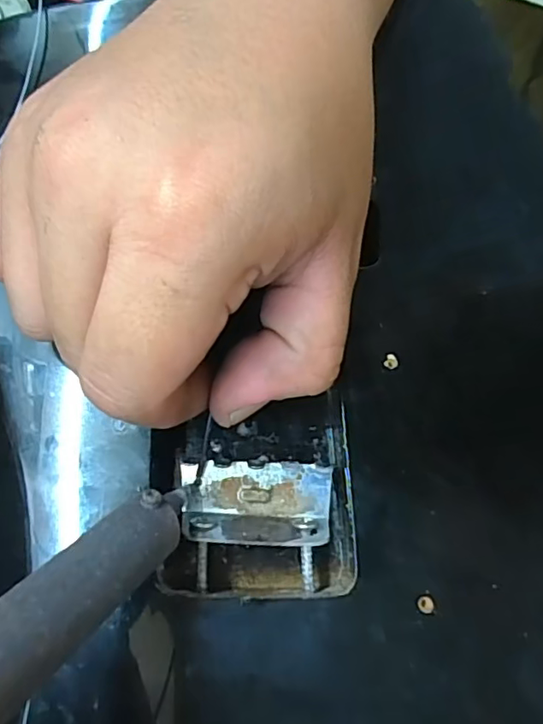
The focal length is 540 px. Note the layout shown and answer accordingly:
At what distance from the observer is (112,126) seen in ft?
0.344

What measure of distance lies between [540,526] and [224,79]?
0.259 m

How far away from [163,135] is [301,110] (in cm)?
3.4

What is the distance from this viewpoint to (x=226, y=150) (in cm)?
10.5

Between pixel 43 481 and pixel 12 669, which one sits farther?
pixel 43 481

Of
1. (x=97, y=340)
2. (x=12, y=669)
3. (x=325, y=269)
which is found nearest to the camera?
(x=12, y=669)

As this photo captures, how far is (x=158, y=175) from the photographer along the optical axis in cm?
10.1

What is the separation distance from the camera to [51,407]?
162 mm

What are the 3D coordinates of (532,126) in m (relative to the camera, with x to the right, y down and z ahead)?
(0.162, -0.150, 0.342)

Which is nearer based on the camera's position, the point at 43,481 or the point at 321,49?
the point at 321,49

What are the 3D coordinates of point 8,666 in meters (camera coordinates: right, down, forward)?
(-0.044, 0.050, 0.092)

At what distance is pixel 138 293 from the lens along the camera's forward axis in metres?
0.108

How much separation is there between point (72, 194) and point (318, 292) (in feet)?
0.220

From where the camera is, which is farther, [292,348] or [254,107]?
[292,348]

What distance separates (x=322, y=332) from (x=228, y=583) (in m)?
0.082

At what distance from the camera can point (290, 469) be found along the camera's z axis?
16.8 centimetres

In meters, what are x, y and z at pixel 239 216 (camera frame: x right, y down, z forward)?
(-0.007, -0.029, 0.104)

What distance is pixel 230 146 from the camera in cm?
10.5

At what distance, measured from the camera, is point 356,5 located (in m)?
0.146

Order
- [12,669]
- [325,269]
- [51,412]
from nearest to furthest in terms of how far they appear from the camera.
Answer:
[12,669]
[325,269]
[51,412]

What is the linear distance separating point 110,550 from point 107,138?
88 mm

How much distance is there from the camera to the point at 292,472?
168 millimetres
